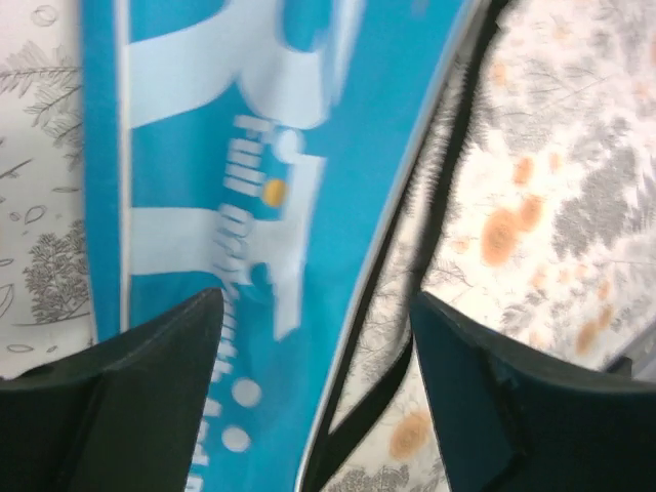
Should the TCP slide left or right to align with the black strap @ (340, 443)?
right
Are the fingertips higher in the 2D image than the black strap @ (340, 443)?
yes
